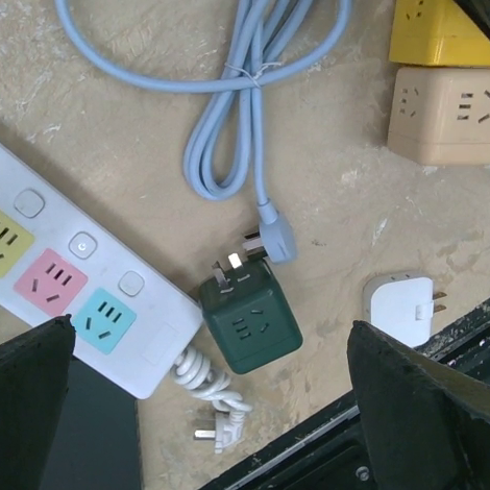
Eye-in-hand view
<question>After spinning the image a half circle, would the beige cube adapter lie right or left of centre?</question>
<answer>Left</answer>
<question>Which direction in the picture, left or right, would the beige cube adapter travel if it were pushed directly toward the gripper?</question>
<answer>Left</answer>
